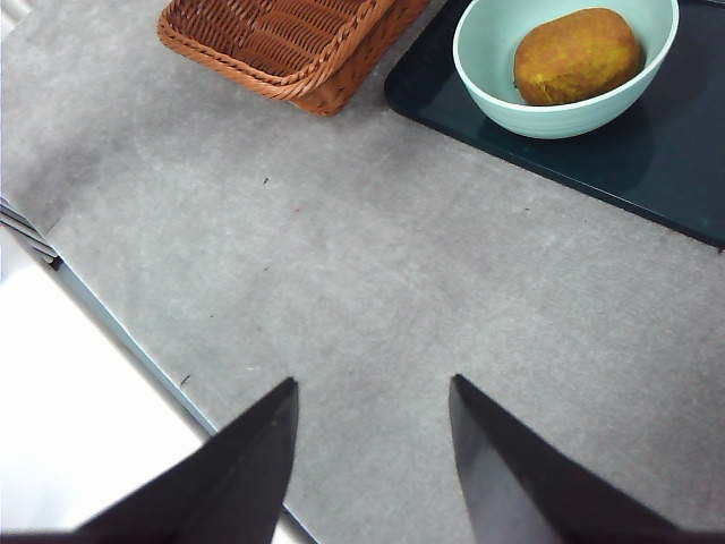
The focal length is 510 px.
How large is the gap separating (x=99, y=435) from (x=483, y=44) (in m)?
0.365

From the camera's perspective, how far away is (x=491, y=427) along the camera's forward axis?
94mm

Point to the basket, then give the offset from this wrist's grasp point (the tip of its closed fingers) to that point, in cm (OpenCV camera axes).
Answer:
(284, 47), offset (-7.6, -22.3, 32.0)

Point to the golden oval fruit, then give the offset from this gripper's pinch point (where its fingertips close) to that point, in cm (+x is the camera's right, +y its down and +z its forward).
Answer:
(577, 54), offset (11.5, -15.2, 16.7)

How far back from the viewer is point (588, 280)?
288 mm

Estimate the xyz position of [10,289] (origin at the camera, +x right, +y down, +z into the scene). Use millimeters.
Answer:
(-310, 17, 440)

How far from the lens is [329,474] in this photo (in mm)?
290

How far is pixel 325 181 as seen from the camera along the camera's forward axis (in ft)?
1.239

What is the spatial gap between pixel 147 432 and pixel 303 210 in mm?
183

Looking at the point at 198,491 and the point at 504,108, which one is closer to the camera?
the point at 198,491

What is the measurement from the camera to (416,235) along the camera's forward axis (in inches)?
13.18

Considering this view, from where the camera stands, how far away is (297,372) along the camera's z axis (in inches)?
12.68

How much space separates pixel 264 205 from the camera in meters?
0.388

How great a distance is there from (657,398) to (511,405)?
0.230 feet

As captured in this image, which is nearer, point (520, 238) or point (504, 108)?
point (504, 108)

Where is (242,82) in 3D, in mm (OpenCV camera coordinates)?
(-92, -135, 368)

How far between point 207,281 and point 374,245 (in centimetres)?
12.9

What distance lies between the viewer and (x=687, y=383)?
25.2cm

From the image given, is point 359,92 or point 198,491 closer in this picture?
point 198,491

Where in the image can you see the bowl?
(499, 92)
